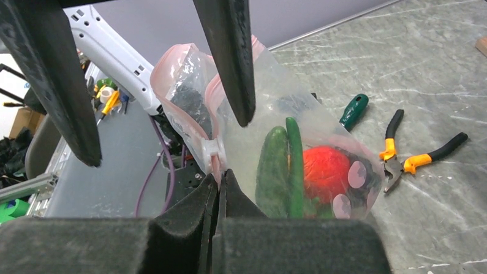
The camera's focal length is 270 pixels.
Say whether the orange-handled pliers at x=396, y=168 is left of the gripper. no
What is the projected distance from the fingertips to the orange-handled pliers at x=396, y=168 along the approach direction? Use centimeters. 13 cm
